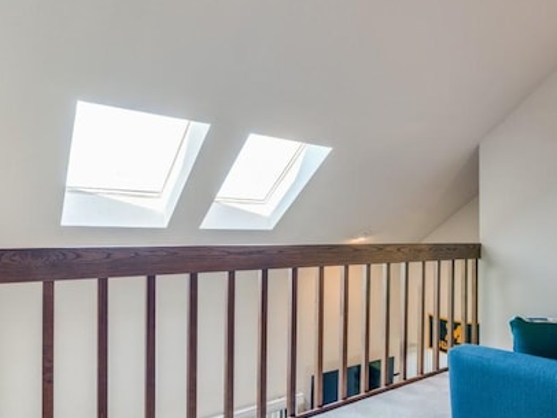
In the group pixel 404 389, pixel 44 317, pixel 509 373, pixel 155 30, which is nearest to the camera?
pixel 509 373

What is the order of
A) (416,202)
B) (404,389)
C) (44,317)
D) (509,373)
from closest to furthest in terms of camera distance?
(509,373), (44,317), (404,389), (416,202)

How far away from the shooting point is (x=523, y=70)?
10.1 feet

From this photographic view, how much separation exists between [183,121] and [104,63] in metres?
0.68

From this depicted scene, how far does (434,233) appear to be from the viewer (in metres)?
5.19

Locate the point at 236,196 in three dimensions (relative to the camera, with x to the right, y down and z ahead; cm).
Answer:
(-33, -9, 374)

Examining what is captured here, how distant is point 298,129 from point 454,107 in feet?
3.96

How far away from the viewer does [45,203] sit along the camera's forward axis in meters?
2.82

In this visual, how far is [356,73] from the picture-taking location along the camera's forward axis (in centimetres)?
271

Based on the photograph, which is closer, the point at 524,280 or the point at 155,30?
the point at 155,30

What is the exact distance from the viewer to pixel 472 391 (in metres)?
1.41

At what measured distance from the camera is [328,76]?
105 inches

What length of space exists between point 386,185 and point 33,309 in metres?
2.83

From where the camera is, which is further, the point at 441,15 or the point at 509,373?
the point at 441,15

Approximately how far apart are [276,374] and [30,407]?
2121 mm

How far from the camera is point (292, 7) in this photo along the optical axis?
7.35 feet

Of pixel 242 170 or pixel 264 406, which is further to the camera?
pixel 242 170

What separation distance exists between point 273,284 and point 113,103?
254 centimetres

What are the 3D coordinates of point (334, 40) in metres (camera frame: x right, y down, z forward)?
(0.31, -0.91, 2.46)

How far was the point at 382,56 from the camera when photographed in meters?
2.66

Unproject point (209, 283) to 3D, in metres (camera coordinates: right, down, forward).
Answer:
(-0.57, 0.64, 3.85)

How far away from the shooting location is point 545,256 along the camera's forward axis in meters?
3.14

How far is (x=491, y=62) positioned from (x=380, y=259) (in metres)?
1.56
